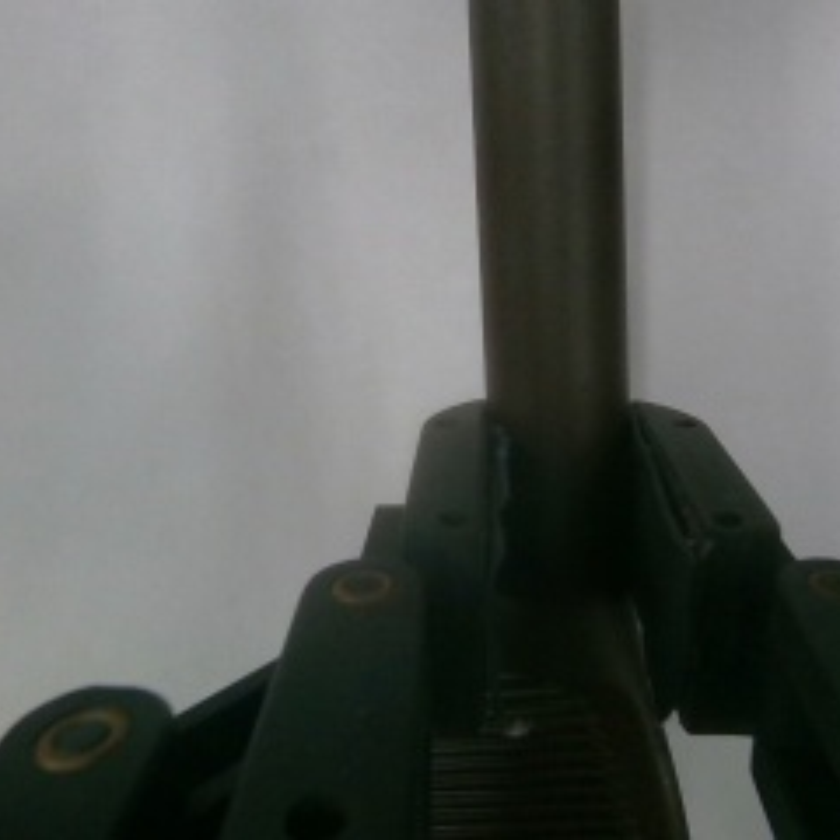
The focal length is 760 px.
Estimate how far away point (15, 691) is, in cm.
17.0
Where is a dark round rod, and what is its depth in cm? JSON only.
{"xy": [544, 43], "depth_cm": 7.4}
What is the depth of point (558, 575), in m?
0.081
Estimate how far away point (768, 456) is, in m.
0.181
